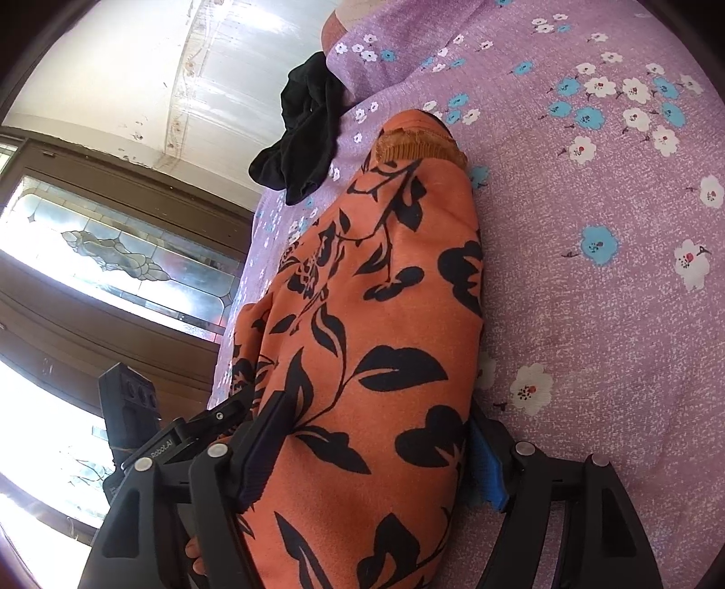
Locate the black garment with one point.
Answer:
(304, 136)

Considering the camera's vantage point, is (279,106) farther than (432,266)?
Yes

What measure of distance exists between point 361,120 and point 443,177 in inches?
12.97

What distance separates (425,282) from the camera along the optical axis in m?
0.11

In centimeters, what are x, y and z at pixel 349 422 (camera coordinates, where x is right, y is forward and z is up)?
(-0.7, 9.6, -3.7)

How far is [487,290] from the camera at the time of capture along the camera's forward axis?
4.84 inches

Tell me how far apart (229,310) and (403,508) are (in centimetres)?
111.1

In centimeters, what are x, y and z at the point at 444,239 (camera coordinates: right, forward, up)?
(3.2, 11.1, 3.3)

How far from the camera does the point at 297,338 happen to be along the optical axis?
136 millimetres

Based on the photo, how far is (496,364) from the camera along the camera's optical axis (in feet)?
0.35

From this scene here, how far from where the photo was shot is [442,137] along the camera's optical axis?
12.2cm

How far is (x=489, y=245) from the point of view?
0.13m

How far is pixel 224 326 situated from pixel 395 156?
1.06m

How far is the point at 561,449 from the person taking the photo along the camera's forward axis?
7.3cm

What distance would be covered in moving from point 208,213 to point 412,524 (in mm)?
1263

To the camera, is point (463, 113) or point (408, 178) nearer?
point (408, 178)

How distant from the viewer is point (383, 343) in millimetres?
103

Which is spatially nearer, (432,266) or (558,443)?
(558,443)
